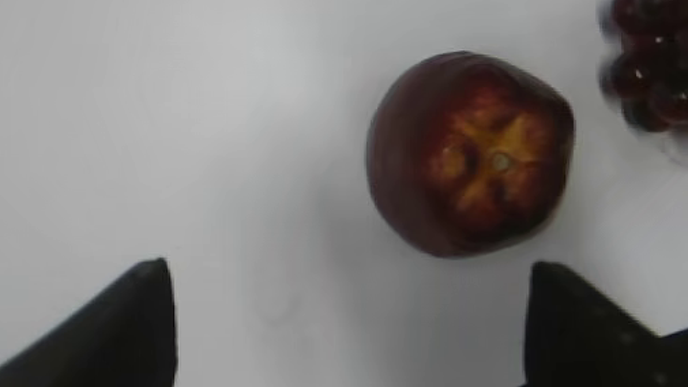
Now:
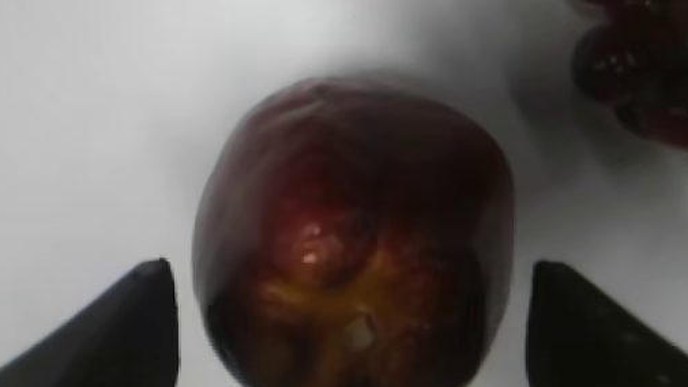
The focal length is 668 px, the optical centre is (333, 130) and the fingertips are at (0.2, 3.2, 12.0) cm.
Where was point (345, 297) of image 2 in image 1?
[496, 139]
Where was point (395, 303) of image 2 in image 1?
[526, 145]
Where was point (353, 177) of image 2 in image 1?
[507, 77]
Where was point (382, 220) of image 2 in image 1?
[524, 98]
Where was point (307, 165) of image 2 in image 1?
[479, 69]
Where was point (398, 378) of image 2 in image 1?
[522, 187]
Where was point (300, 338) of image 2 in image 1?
[472, 154]
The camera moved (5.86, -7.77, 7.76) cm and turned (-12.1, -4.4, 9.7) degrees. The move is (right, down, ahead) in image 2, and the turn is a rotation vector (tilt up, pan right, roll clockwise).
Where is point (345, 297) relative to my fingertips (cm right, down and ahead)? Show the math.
In image 1: (496, 139)
Lens distortion: small
Without the rotation = (496, 139) rotated by (12.1, 4.4, -9.7) degrees = (543, -38)
Parallax in y = -38 - 297 = -335 px
Pixels from centre = -38 - 130 = -168 px
Depth = (focal length · move down - pixels from centre · move ahead) / parallax = (668 · (-7.77) - (-168) · 7.76) / (-335) = (-5190.36 - (-1303.68)) / (-335) = -3886.68 / (-335) = 11.6 cm
Right of the camera = (x - centre x) · depth / focal length = (345 - 333) · 11.6 / 668 = 0.2 cm
Down from the camera = (y - centre y) · depth / focal length = (297 - 130) · 11.6 / 668 = 2.9 cm
From the fingertips = (right, down, depth) - fingertips = (0.2, 2.9, 11.6) - (0.2, 3.2, 12.0) = (0.0, -0.3, -0.4) cm
Between the fingers? yes
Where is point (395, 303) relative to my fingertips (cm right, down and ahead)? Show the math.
In image 1: (526, 145)
Lens distortion: small
Without the rotation = (526, 145) rotated by (12.1, 4.4, -9.7) degrees = (576, -38)
Parallax in y = -38 - 303 = -341 px
Pixels from centre = -38 - 130 = -168 px
Depth = (focal length · move down - pixels from centre · move ahead) / parallax = (668 · (-7.77) - (-168) · 7.76) / (-341) = (-5190.36 - (-1303.68)) / (-341) = -3886.68 / (-341) = 11.4 cm
Right of the camera = (x - centre x) · depth / focal length = (395 - 333) · 11.4 / 668 = 1.1 cm
Down from the camera = (y - centre y) · depth / focal length = (303 - 130) · 11.4 / 668 = 3.0 cm
From the fingertips = (right, down, depth) - fingertips = (1.1, 3.0, 11.4) - (0.2, 3.2, 12.0) = (0.9, -0.2, -0.6) cm
Between the fingers? yes
